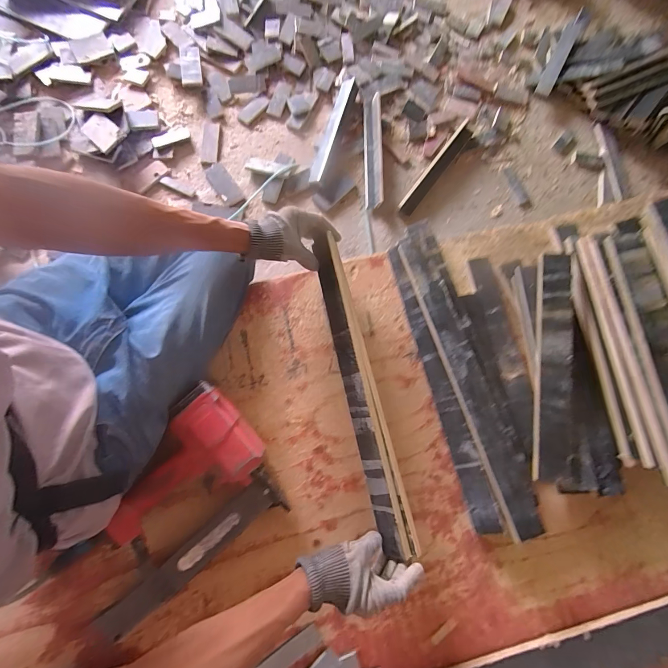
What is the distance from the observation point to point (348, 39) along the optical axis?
5.234ft

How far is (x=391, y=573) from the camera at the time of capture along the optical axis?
476mm

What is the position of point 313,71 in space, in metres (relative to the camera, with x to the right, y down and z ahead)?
(-0.097, -1.239, 1.553)

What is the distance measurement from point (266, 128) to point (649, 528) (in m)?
1.803

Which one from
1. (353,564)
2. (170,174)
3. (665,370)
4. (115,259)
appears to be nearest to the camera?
(353,564)

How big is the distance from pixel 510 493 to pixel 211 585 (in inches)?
19.55

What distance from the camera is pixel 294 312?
2.021ft

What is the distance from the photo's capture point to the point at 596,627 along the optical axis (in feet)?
1.662

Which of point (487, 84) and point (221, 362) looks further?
point (487, 84)

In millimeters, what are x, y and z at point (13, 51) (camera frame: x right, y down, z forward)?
(-1478, -1300, 1529)

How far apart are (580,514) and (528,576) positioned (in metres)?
0.137

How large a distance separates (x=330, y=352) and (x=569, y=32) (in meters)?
2.179

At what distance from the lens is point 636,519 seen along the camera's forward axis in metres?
0.549

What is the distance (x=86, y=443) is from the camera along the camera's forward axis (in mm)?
395

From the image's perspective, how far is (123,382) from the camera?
1.499 ft

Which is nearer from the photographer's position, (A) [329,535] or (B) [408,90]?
(A) [329,535]

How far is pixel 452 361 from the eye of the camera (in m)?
0.547

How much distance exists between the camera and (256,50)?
4.963 feet

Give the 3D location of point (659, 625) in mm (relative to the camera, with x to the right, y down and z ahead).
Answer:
(523, 467, 517)

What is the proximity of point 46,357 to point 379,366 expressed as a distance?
0.477 meters

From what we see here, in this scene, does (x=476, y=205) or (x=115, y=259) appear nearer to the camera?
(x=115, y=259)

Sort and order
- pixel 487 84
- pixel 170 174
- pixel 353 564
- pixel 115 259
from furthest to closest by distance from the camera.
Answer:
pixel 487 84 > pixel 170 174 > pixel 115 259 > pixel 353 564

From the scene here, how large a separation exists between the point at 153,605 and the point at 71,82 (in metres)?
2.091
